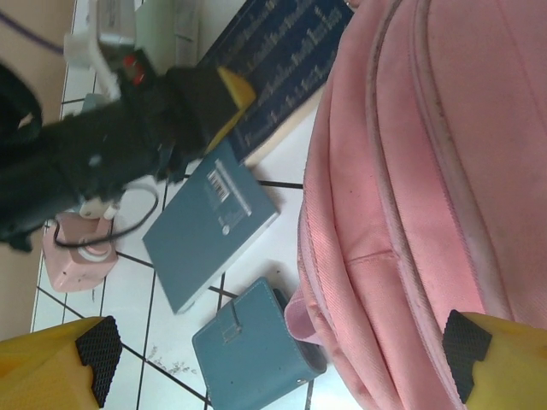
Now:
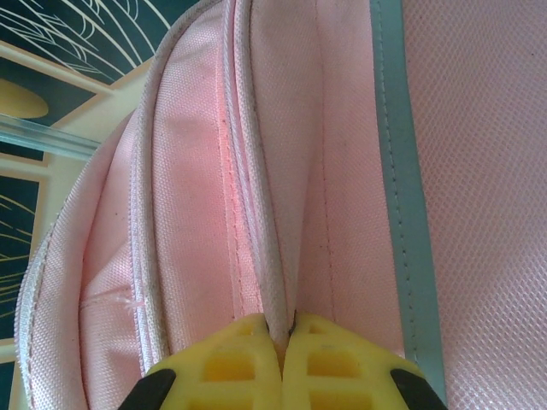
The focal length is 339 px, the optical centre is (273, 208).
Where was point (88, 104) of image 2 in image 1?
out of view
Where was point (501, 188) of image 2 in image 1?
out of view
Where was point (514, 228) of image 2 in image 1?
out of view
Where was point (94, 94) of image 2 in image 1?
out of view
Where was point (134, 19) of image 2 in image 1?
out of view
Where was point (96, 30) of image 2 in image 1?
out of view
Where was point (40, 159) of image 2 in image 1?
out of view
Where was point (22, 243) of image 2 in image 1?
out of view
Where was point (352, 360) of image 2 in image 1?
out of view
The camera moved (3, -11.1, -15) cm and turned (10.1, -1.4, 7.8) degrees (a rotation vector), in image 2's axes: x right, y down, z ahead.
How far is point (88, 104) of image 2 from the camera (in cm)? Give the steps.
Same point in image 1: out of view, so can't triangulate
Depth ≈ 58.4 cm
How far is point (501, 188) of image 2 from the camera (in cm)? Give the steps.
Same point in image 1: out of view, so can't triangulate
Depth ≈ 9.0 cm
